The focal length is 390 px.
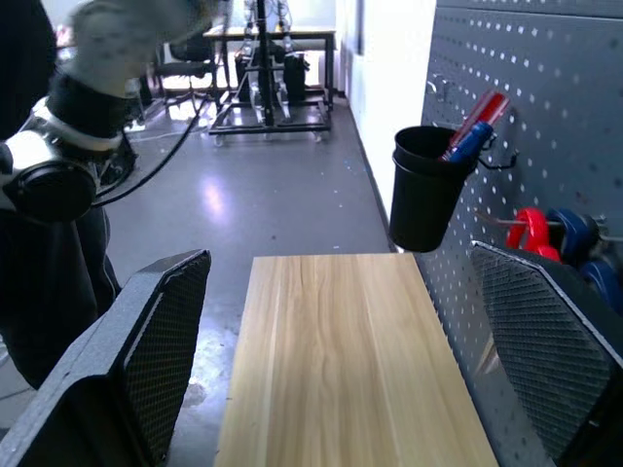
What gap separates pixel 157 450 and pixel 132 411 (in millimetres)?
13

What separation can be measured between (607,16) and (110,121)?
367 millimetres

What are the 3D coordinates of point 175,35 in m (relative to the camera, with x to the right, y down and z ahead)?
(-0.103, -0.154, 0.298)

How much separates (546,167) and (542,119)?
0.126ft

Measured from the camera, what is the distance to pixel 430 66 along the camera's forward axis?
22.69 inches

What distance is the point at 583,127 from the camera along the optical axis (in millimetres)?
251

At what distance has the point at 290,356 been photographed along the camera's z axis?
50.2cm

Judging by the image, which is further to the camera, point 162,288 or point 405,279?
point 405,279

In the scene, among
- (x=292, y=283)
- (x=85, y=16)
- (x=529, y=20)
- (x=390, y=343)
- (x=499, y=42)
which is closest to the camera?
(x=85, y=16)

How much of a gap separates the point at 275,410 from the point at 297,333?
0.396 ft

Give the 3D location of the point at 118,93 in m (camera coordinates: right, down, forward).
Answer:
(-0.157, -0.115, 0.316)

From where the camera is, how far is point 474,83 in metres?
0.422

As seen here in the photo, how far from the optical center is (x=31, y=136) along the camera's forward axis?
313 mm

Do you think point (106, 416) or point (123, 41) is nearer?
point (106, 416)

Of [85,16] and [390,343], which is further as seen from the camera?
[390,343]

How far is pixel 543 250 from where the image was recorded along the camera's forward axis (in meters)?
0.215

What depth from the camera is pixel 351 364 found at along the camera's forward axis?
488 mm

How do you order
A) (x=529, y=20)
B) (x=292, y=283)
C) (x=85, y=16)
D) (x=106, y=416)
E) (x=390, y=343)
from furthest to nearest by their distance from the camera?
(x=292, y=283) → (x=390, y=343) → (x=529, y=20) → (x=85, y=16) → (x=106, y=416)

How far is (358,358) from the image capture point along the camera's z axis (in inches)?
19.50

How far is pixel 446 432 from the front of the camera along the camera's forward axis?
0.407 metres

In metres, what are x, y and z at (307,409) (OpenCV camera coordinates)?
(0.000, 0.203, 0.437)

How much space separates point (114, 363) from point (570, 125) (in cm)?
30.8

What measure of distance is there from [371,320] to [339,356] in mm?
82
